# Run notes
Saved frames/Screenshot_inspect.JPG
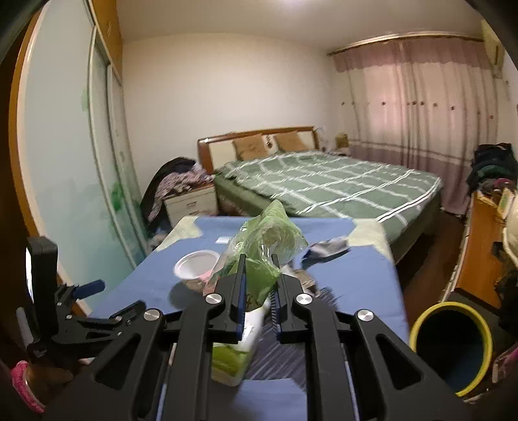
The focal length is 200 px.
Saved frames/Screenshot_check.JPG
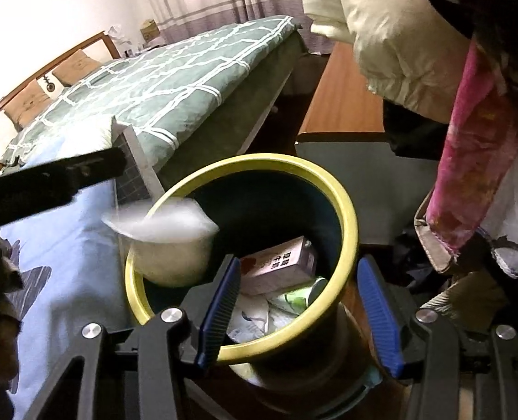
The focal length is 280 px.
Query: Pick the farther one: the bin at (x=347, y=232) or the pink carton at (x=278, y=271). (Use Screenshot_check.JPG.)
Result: pink carton
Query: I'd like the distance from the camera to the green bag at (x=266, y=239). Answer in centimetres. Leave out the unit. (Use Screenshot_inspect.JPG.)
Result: 12.3
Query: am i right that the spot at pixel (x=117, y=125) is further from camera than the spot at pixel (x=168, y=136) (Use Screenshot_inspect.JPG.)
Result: No.
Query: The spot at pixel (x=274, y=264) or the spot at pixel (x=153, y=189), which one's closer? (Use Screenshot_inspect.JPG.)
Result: spot at pixel (x=274, y=264)
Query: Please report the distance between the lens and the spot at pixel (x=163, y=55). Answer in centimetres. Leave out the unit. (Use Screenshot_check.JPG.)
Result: 183.6
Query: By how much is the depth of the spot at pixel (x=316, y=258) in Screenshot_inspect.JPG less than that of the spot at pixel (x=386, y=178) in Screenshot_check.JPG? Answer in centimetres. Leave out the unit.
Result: 13.9
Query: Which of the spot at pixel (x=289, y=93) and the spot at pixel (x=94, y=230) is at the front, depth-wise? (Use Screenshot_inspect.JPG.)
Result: spot at pixel (x=94, y=230)
